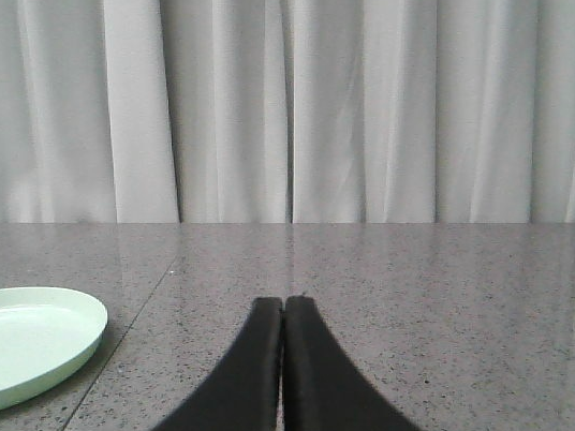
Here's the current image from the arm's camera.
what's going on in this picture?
a dark gripper points out over a speckled grey-brown surface with a pale green plate at the left edge and light grey curtains behind.
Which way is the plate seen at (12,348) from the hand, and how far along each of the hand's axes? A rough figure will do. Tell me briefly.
Looks like 21 cm left, 19 cm down and 25 cm forward.
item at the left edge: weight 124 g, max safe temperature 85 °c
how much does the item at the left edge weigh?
it weighs 124 g.
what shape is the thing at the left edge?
round, partly cut off
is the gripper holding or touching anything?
nothing that can be seen
